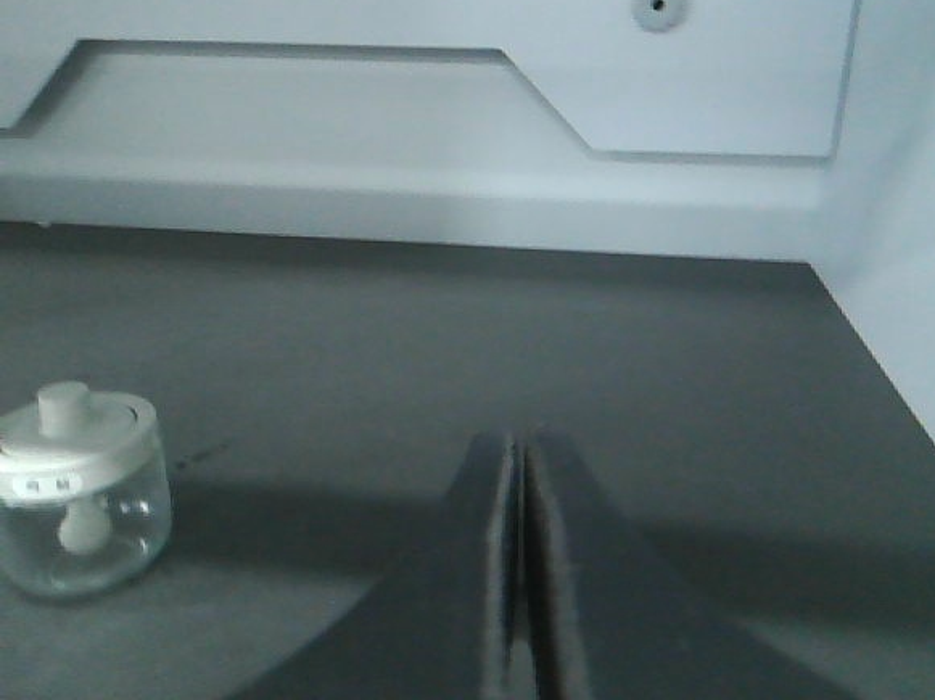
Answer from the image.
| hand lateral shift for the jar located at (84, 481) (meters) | left by 0.198 |
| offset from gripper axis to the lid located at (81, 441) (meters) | left by 0.206 / down by 0.137 |
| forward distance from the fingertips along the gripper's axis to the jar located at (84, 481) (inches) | 8.5 |
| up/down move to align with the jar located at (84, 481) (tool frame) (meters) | down by 0.148 |
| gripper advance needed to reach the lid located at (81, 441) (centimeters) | 23.4 |
